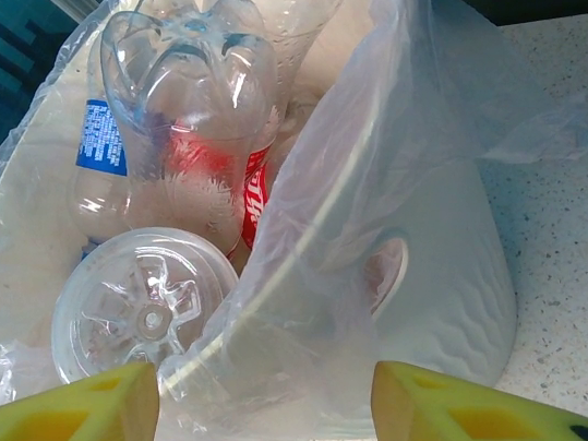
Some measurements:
Q: Compared with the jaws, is the white bottle near column 99, row 188 on the left or the right?
A: left
Q: How far left or right should I steer the arm to line up with the red label near column 254, row 190 (cm)?
A: left 0.4
Q: Estimate how much forward motion is left before the fingertips draw even with the red label near column 254, row 190. [cm]
A: 14.7
Q: How far ahead of your fingertips is the white bottle near column 99, row 188, counting only the way the gripper faces (cm)?
A: 17.9
